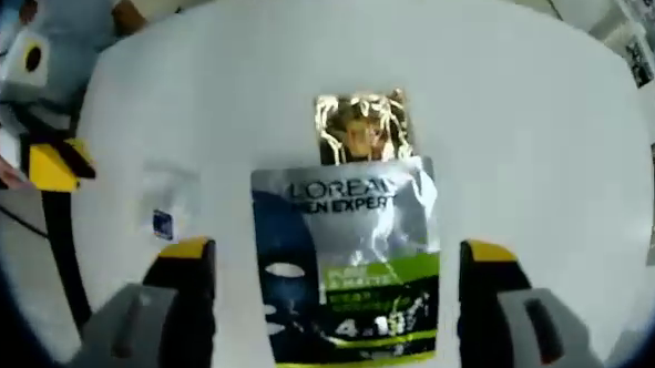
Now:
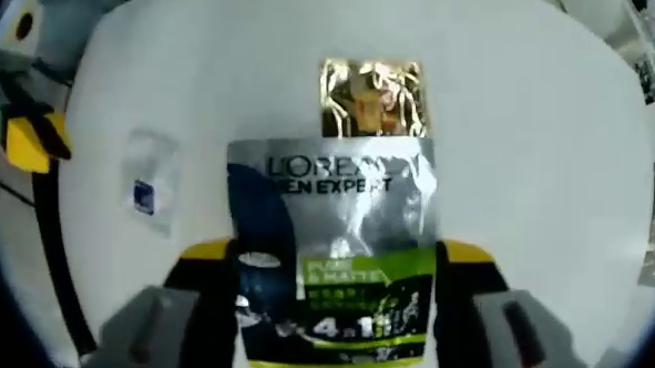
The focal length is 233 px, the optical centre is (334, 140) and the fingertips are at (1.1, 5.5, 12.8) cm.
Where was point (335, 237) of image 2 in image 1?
[350, 248]
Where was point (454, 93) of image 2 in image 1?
[439, 113]
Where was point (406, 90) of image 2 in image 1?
[392, 116]
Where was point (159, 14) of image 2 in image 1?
[158, 52]
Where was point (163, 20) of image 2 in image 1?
[164, 58]
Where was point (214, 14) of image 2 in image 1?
[214, 54]
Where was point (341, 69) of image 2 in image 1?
[332, 103]
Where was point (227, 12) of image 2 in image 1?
[226, 52]
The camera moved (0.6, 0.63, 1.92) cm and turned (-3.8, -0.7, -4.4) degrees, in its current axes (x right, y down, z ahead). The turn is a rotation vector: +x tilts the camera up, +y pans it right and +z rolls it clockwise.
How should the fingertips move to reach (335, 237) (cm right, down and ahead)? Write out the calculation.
Match in image 1: (350, 248)
Lens distortion: small
Corrected for the turn = (350, 248) rotated by (3.8, 0.7, 4.4) degrees = (345, 231)
Disparity in x = 345 − 335 = 10 px
Pixels from centre = 345 − 334 = 11 px
Depth = (focal length × move right − pixels from centre × move ahead) ÷ disparity = (233 × 0.6 − 11 × 1.92) ÷ 10 = (139.8 − 21.12) ÷ 10 = 118.68 ÷ 10 = 11.9 cm
Right of the camera ≈ 0.0 cm
Down from the camera ≈ 5.3 cm
From the fingertips = (right, down, depth) − fingertips = (0.0, 5.3, 11.9) − (1.1, 5.5, 12.8) = (-1.1, -0.2, -0.9) cm
Between the fingers? yes
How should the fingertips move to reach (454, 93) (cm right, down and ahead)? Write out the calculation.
Match in image 1: (439, 113)
Lens distortion: too large to triangulate
Depth by eye ≈ 13.3 cm
Right of the camera ≈ 7.7 cm
Down from the camera ≈ -3.0 cm
From the fingertips = (right, down, depth) − fingertips = (7.7, -3.0, 13.3) − (1.1, 5.5, 12.8) = (6.6, -8.5, 0.5) cm
Between the fingers? no
